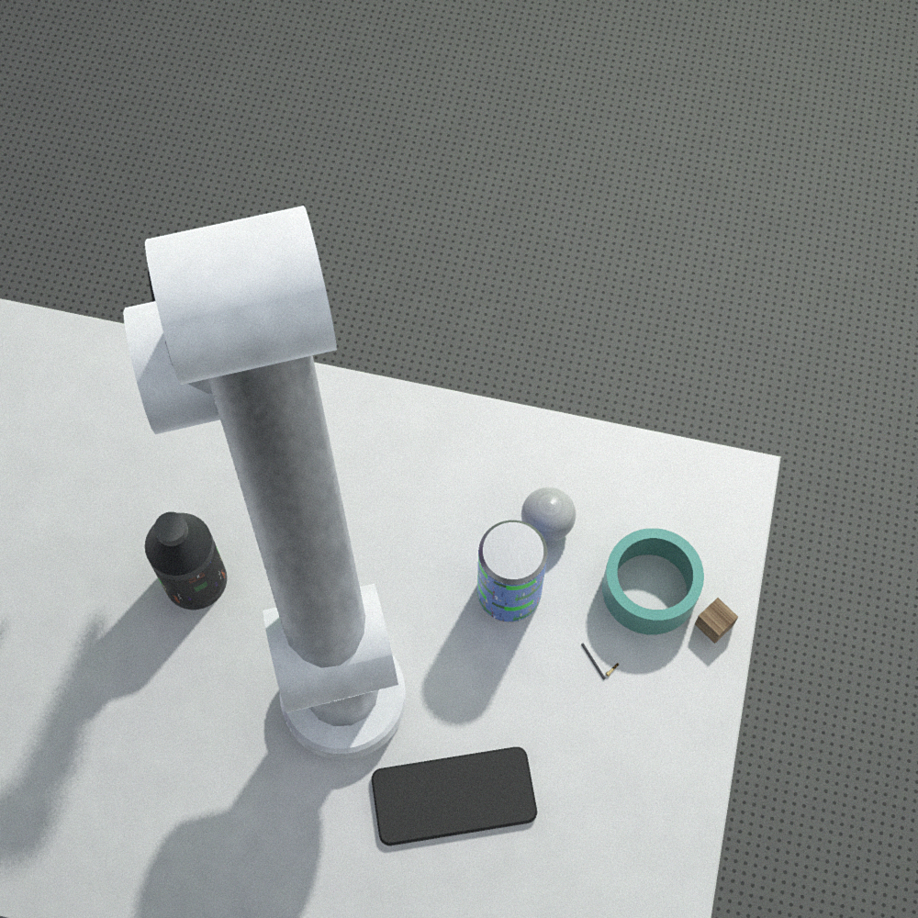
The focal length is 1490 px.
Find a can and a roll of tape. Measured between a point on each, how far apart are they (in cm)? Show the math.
Can: at (511, 570), depth ≈ 141.2 cm
Roll of tape: at (664, 549), depth ≈ 152.6 cm
Difference across the image ≈ 16.1 cm
Depth difference = 152.6 - 141.2 = 11.4 cm
Distance = √(difference across the image² + depth difference²) = √(16.1² + 11.4²) = 19.7 cm
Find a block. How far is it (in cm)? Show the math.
Location: (716, 620)
Edges: (703, 632), (728, 608)
Span in pixels = √((728 - 703)² + (632 - 608)²) = 35 px
Actual span ≈ 3.5 cm
Distance = focal length × actual span / span in pixels = 1490 × 3.5 / 35 = 149.0 cm
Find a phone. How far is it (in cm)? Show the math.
Location: (453, 796)
Edges: (375, 808), (532, 783)
Span in pixels = √((532 - 375)² + (808 - 783)²) = 159 px
Actual span ≈ 15.3 cm
Distance = focal length × actual span / span in pixels = 1490 × 15.3 / 159 = 143.4 cm
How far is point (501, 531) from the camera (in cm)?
142.8
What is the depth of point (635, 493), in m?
1.58
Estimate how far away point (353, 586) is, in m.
1.22
